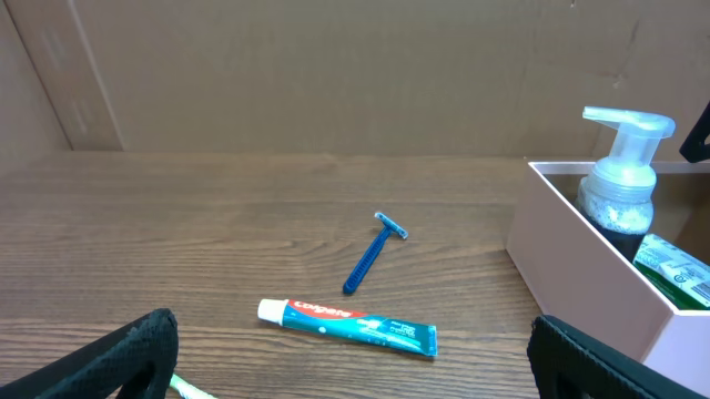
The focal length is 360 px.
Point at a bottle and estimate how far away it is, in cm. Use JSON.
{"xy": [612, 201], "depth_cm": 26.3}
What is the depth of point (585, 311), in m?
0.25
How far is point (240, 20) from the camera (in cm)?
51.4
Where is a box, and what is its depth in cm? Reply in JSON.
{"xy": [590, 288], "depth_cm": 24.5}
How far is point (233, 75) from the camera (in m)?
0.56
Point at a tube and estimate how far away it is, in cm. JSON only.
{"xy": [371, 328], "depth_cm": 27.9}
